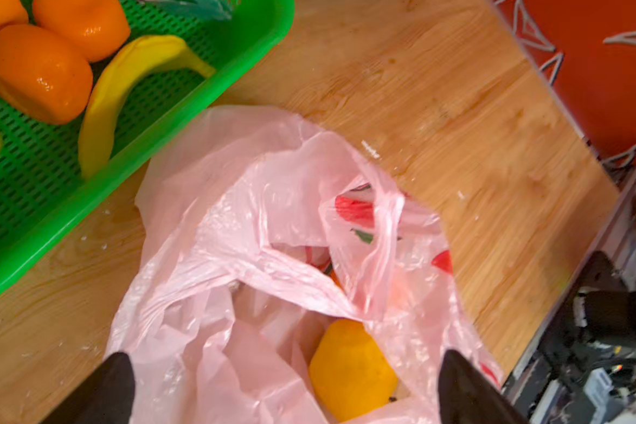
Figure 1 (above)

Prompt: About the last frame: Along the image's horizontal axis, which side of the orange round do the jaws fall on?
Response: right

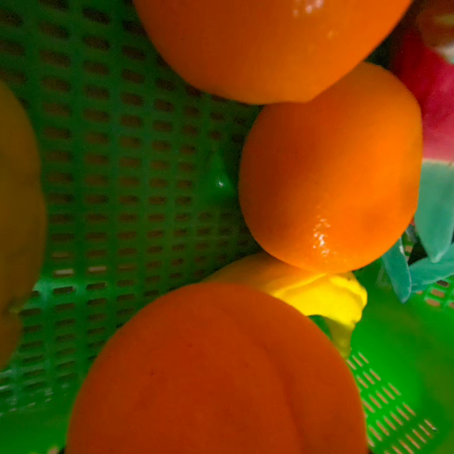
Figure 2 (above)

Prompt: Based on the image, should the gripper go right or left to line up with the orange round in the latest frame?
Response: right

